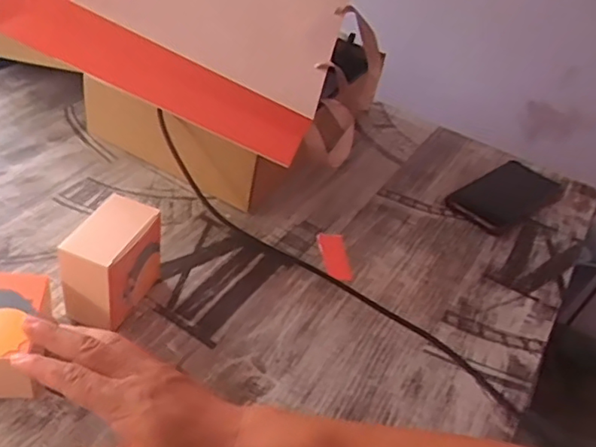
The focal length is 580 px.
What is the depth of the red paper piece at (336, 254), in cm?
62.5
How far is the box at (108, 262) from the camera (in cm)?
52.5
